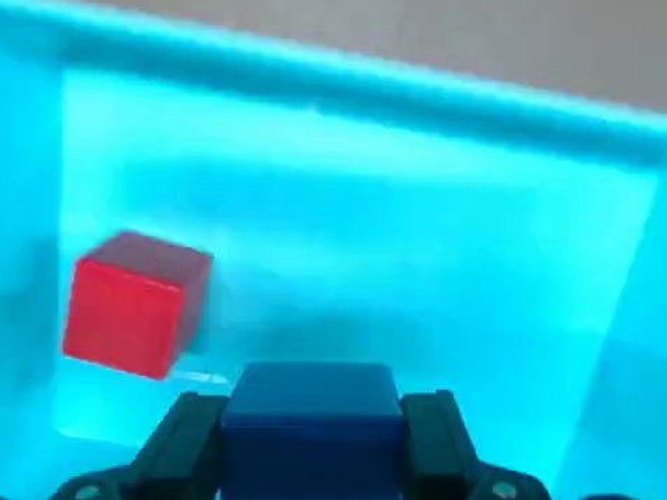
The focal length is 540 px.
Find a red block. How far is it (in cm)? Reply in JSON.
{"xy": [138, 292], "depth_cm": 23.2}
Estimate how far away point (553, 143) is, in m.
0.265
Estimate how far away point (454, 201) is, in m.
0.275
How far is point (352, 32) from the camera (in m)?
0.254
